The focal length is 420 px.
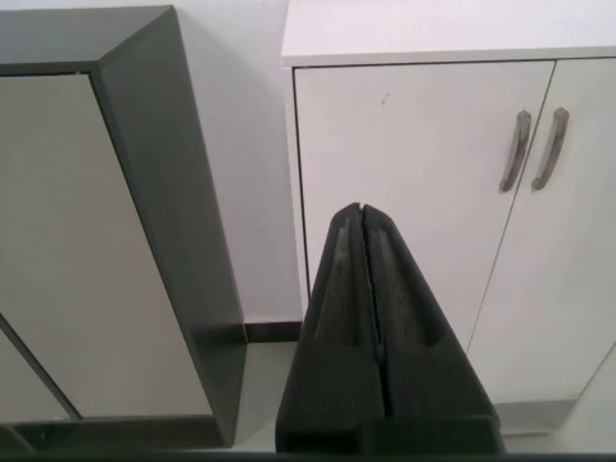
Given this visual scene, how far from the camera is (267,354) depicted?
988 mm

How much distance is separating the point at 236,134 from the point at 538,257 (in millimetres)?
476

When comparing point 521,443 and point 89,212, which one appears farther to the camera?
point 521,443

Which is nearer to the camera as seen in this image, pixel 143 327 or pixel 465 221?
pixel 465 221

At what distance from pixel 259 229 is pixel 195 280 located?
0.685 ft

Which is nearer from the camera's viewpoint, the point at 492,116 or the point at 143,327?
the point at 492,116

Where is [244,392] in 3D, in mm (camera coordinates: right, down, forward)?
(-139, 351, 931)

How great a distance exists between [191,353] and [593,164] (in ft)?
1.84

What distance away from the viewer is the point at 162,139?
0.52m

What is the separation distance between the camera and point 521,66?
36.9 centimetres

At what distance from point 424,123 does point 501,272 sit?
9.37 inches

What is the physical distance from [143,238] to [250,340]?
0.58 meters

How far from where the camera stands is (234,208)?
2.573 feet

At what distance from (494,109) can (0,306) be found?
63.6 centimetres

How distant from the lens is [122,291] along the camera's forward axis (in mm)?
542

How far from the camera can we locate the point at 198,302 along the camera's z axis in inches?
25.28

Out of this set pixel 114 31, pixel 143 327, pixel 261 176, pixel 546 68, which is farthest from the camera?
pixel 261 176

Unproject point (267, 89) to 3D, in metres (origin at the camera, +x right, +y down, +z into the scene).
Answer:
(-0.061, -0.213, 0.648)

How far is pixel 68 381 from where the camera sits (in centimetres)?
67.5

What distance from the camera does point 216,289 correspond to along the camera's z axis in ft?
2.45

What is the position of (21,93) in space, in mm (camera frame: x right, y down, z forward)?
(-256, -123, 392)

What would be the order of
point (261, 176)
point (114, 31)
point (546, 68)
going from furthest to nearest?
point (261, 176) → point (114, 31) → point (546, 68)

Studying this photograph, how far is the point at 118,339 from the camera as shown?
60.3 centimetres
